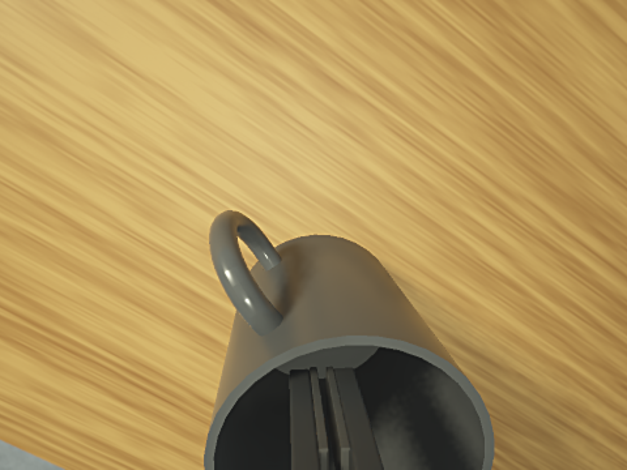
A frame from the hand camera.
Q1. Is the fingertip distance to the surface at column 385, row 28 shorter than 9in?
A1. Yes

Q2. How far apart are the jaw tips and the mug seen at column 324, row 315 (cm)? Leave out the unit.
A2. 2.5

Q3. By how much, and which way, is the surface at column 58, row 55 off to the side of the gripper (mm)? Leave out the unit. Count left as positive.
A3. 117

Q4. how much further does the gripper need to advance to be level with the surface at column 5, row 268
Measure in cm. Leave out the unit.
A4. 9.3

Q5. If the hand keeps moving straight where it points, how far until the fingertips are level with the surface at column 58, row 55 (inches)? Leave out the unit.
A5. 3.6

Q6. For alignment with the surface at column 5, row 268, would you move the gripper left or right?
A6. left

